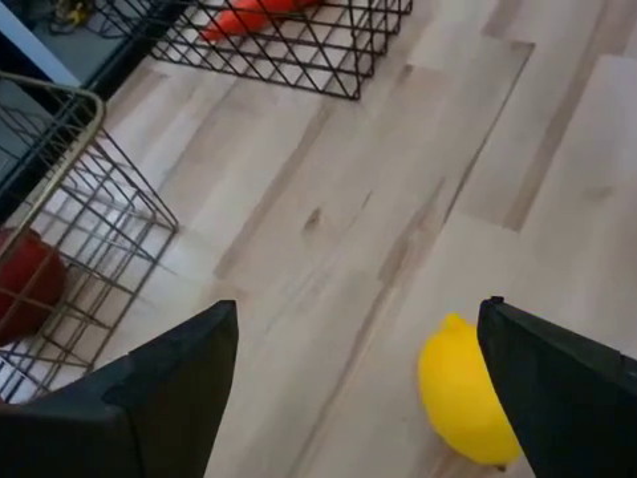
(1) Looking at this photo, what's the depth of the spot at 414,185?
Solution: I'd estimate 29.7 centimeters.
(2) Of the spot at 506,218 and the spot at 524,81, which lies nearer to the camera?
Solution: The spot at 506,218, I think.
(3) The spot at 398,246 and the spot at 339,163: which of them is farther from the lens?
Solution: My answer is the spot at 339,163.
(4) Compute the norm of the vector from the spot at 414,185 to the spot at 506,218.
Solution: The distance is about 6.3 centimeters.
